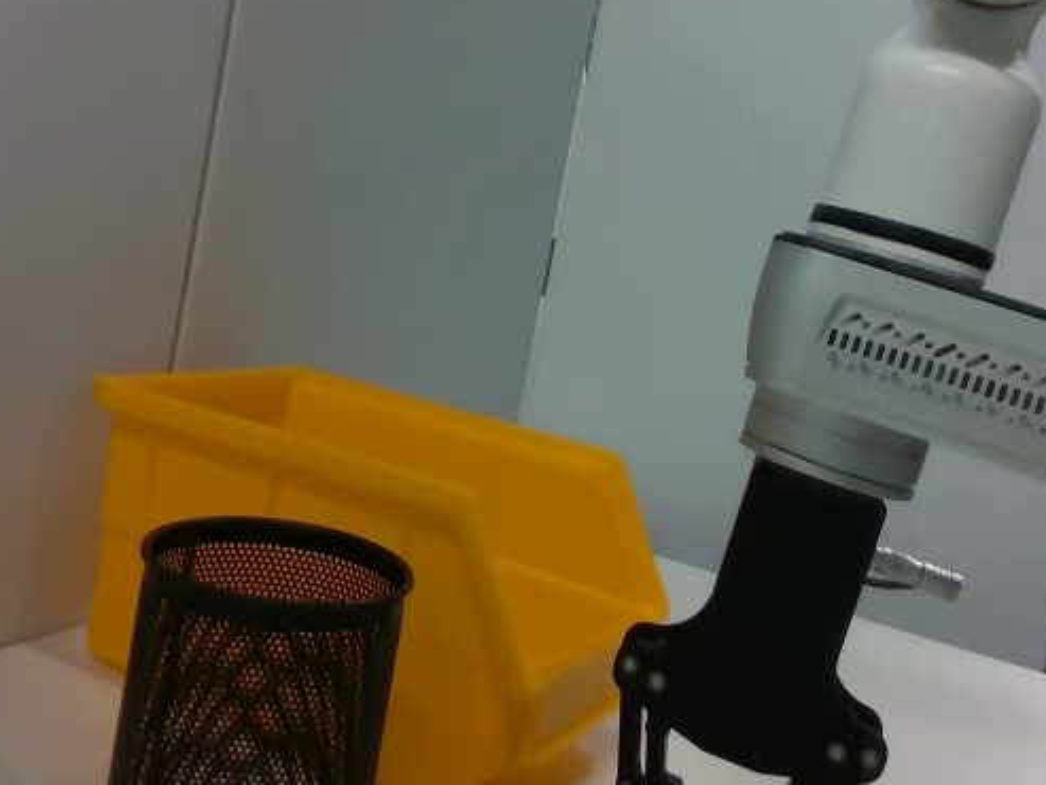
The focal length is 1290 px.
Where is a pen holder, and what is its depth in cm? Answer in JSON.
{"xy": [270, 646], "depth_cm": 35.9}
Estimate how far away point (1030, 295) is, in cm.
89.5
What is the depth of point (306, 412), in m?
0.649
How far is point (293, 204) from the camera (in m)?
0.677
